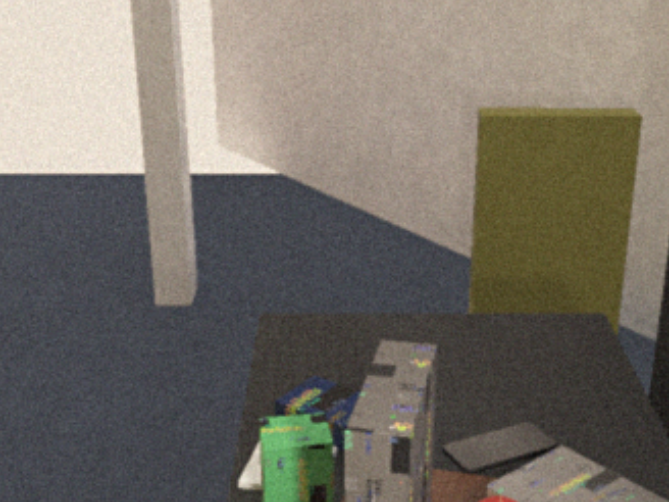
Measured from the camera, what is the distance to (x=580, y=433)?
1.479 m

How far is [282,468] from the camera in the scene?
1237mm

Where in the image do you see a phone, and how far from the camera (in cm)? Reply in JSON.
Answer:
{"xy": [498, 447], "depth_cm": 143.1}

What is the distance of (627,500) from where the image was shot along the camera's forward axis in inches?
50.16

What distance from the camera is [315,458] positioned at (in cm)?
123.8

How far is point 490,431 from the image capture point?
148.7 centimetres

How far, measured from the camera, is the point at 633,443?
1453 millimetres

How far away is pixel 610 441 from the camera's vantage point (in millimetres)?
1458
